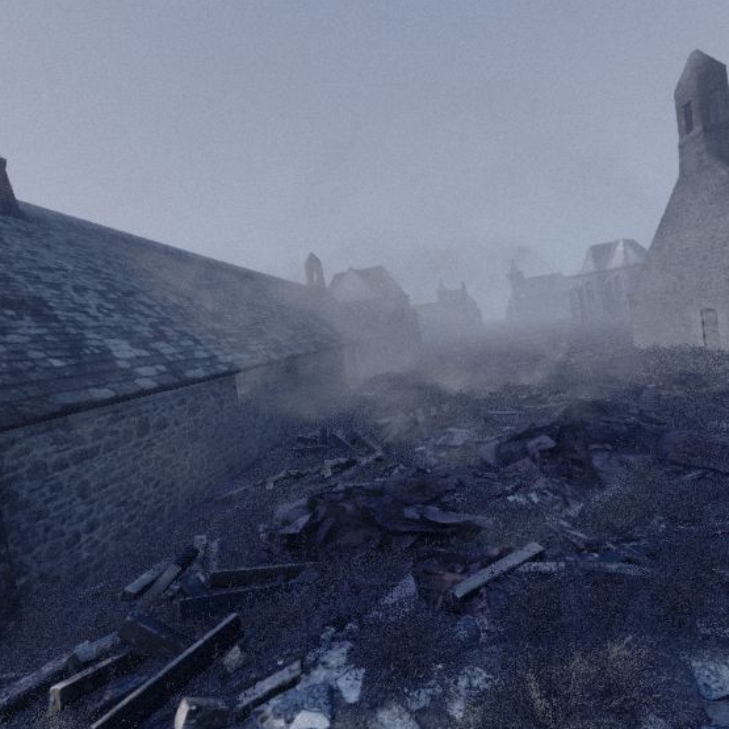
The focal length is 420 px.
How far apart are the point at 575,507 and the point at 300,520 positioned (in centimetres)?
416

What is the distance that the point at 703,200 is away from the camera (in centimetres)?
1743

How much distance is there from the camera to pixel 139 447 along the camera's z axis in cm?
837

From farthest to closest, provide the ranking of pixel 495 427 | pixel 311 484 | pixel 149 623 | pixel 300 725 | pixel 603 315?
1. pixel 603 315
2. pixel 495 427
3. pixel 311 484
4. pixel 149 623
5. pixel 300 725

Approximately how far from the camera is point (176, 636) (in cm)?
446

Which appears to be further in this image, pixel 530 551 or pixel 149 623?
pixel 530 551

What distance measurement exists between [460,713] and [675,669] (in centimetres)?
188

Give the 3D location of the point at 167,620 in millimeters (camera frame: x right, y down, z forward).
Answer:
(-2195, 2865, 4892)

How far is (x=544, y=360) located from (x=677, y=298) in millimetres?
6980

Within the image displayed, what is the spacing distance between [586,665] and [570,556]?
173 centimetres

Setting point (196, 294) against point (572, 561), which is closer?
point (572, 561)

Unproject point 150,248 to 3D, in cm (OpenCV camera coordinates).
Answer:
(-956, -520, 1917)

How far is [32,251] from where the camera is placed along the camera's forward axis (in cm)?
1087

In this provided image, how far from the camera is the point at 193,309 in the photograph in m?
14.6

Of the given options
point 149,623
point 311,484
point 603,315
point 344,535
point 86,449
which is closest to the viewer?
point 149,623

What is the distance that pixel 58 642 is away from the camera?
15.8 ft

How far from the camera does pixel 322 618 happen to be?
4.97 meters

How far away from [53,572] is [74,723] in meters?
3.02

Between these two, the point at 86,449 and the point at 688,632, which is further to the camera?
the point at 86,449

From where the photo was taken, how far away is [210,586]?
5284mm

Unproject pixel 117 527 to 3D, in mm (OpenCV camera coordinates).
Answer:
(-4287, 2832, 7608)

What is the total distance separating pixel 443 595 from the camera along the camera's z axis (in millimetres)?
4866

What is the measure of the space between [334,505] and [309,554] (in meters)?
0.78
